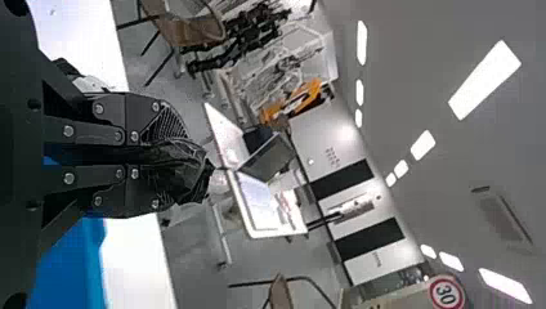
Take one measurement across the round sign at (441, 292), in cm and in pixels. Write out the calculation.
True size: about 45.2 cm
Endpoints: (429, 292), (462, 292)
Apparent size = 462 - 429 = 33 px
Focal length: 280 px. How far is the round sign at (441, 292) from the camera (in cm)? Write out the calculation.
Depth = focal length * true size / apparent size = 280 * 45.2 / 33 = 383.5 cm
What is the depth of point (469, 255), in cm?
507.4
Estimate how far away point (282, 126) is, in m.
4.753
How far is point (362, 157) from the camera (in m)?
8.563
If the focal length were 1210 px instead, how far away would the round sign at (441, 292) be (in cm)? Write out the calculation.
Depth = focal length * true size / apparent size = 1210 * 45.2 / 33 = 1657.3 cm
